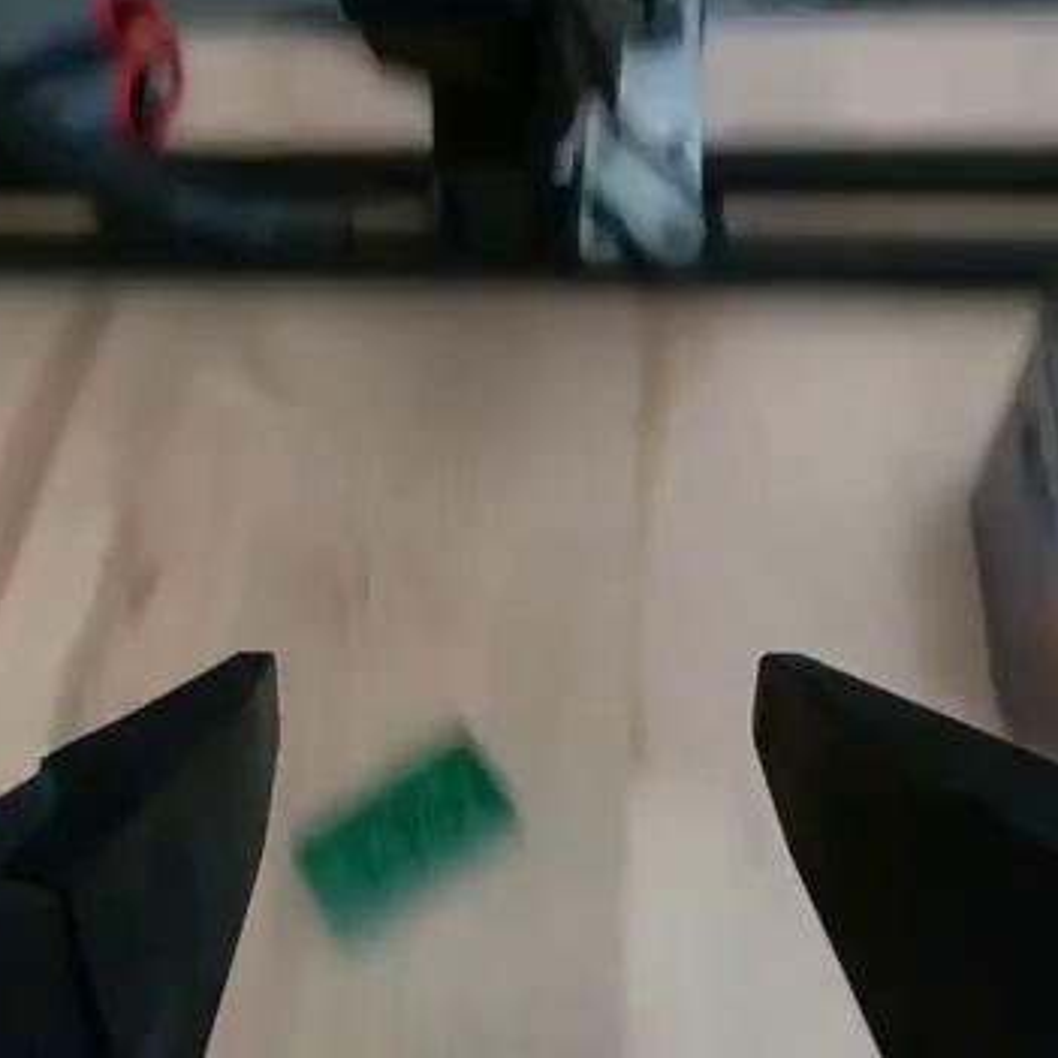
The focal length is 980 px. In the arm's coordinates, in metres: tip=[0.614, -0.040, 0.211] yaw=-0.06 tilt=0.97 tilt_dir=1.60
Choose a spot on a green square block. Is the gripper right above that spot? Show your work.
Green square block: at (423, 827)
Where the gripper would land: (564, 987)
Gap right in the picture ~ -0.039 m
Gap up in the picture ~ 0.041 m
Picture right, in the arm's axes = (cos(yaw), sin(yaw)) = (cos(-0.06), sin(-0.06)) = (0.998, -0.060)
Picture up, in the arm's axes = (-sin(yaw), cos(yaw)) = (0.060, 0.998)
Move = gap right * picture right + gap up * picture up = -0.039 * (0.998, -0.060) + 0.041 * (0.060, 0.998) = (-0.036, 0.043) m
New position = tip + move = (0.614, -0.040) + (-0.036, 0.043) = (0.578, 0.003) m
Distance to move = sqrt((-0.036)**2 + 0.043**2) = 0.056 m
Lined up (within 0.02 m)? 0.056 >= 0.02, so no
